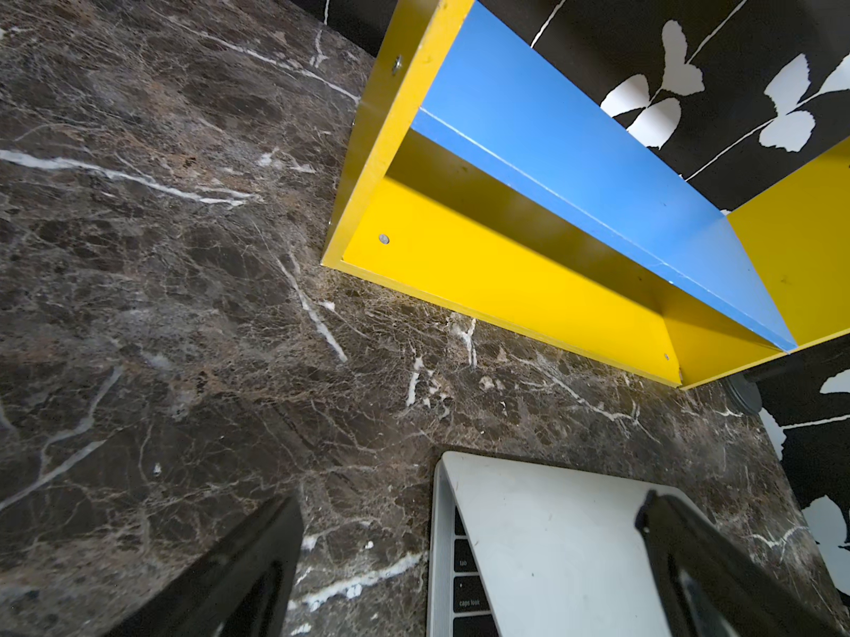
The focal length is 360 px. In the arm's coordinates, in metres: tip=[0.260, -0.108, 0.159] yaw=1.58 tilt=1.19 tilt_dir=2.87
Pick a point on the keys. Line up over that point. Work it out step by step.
Keys: at (464, 559)
Spot straight below the gripper: (318, 550)
Gap right in the picture ≈ 0.087 m
Gap up in the picture ≈ -0.003 m
Picture right, in the arm's axes = (cos(yaw), sin(yaw)) = (cos(1.58), sin(1.58)) = (-0.009, 1.000)
Picture up, in the arm's axes = (-sin(yaw), cos(yaw)) = (-1.000, -0.009)
Move = gap right × picture right + gap up × picture up = 0.087 × (-0.009, 1.000) + (-0.003) × (-1.000, -0.009) = (0.002, 0.087) m
New position = tip + move = (0.260, -0.108) + (0.002, 0.087) = (0.262, -0.021) m
Length of the move = √(0.002² + 0.087²) = 0.087 m
Already lined up (within 0.02 m)? 0.087 ≥ 0.02, so no
